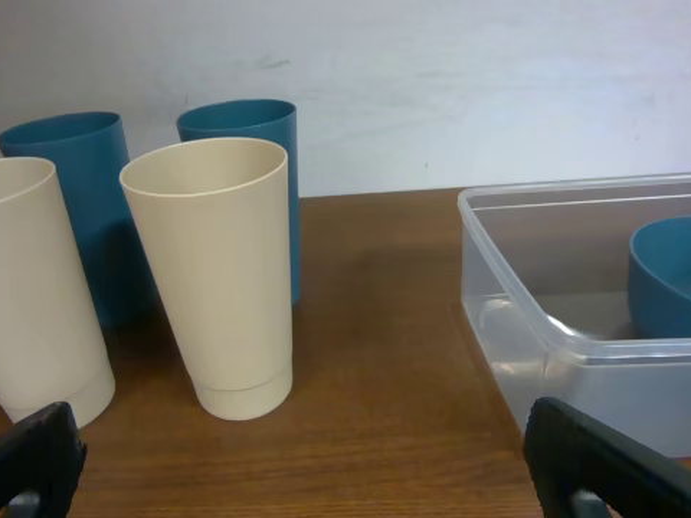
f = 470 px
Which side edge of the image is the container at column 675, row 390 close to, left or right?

right

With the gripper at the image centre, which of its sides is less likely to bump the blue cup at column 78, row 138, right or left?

right

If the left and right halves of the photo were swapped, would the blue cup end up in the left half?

no

